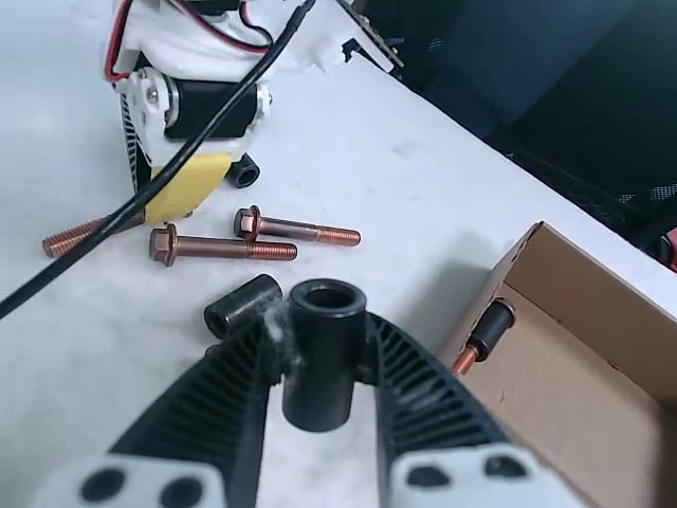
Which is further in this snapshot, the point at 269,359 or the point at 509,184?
the point at 509,184

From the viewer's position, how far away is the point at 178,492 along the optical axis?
0.07m

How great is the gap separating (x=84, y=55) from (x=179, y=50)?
17.9 centimetres

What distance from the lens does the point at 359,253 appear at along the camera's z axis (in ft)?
0.93

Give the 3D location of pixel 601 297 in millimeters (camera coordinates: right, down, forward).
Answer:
(146, 25, 277)

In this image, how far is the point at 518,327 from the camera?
0.28 meters

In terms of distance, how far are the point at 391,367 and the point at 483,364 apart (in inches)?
6.41

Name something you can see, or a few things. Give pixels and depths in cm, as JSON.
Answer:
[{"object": "black sleeve", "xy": [321, 381], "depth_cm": 11.6}]

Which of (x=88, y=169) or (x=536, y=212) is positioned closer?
(x=88, y=169)

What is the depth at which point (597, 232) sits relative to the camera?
1.311ft

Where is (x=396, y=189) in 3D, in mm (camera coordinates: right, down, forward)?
(34, -46, 340)

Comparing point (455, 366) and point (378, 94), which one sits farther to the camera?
point (378, 94)

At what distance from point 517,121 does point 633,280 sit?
0.18m

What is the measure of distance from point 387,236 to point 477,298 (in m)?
0.07

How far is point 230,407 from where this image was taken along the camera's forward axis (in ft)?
0.31

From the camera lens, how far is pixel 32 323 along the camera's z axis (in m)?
0.19

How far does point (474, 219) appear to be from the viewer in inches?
13.79

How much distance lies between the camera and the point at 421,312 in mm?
270
